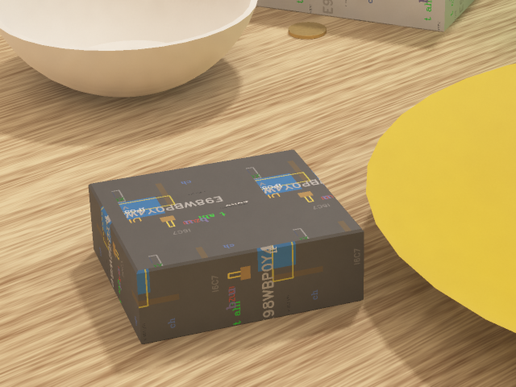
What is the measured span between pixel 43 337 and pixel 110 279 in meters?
0.038

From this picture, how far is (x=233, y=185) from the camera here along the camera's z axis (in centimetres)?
54.1

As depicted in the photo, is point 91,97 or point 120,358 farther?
point 91,97

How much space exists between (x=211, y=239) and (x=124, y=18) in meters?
0.262

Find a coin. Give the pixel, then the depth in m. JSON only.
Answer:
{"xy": [307, 30], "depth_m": 0.749}

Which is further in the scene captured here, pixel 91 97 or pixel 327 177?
pixel 91 97

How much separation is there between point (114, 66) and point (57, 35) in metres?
0.088

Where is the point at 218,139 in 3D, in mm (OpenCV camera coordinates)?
(-17, -23, 643)

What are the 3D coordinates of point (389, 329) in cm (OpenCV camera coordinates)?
(4.4, 4.5, 50.6)

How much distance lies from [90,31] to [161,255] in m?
0.264

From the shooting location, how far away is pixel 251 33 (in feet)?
2.470

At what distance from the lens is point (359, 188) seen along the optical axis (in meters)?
0.599

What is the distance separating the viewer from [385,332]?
0.505 meters

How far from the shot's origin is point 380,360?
49.0 centimetres

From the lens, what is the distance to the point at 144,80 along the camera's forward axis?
65.9 cm

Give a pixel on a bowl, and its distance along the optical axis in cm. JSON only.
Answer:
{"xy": [122, 31], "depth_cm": 73.9}

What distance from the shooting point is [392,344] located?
0.498 meters

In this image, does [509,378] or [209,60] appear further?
[209,60]

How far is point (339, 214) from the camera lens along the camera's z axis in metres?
0.520
